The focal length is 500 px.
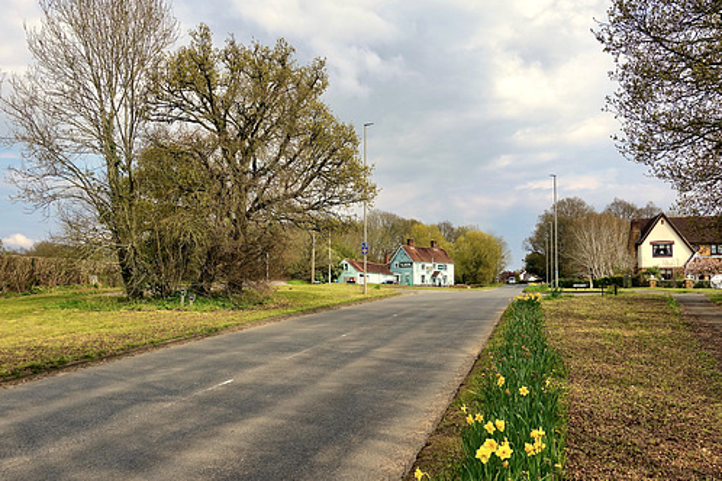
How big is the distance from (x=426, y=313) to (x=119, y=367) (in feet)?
42.7

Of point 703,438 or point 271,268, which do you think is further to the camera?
point 271,268

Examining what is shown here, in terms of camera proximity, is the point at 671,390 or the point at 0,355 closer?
the point at 671,390

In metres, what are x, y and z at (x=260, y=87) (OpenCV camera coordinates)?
(-4.62, -6.95, 22.65)

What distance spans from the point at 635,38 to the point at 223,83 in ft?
53.7

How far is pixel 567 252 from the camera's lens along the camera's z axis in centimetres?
7825

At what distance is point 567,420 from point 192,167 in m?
18.4

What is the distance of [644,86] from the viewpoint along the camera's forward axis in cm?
1351

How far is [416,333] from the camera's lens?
14.1m

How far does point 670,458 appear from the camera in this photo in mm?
4460

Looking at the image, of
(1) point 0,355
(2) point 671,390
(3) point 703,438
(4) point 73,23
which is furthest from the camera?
(4) point 73,23

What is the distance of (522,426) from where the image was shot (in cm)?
420

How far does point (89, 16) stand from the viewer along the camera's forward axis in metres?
20.5

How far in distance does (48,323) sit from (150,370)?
8.44 m

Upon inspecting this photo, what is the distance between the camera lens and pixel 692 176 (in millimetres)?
15336

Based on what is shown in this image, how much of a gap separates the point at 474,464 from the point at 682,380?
18.2ft

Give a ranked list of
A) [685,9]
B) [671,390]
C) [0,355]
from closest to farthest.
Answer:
[671,390] < [0,355] < [685,9]

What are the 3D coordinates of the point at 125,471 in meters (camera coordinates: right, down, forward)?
(-2.26, 2.21, 4.60)

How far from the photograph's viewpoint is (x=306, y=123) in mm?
23652

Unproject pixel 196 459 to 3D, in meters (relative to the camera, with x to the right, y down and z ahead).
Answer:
(-1.66, 2.21, 4.89)

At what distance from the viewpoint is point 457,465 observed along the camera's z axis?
4270 mm

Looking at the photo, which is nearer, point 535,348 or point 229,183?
point 535,348

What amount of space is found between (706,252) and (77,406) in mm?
68695
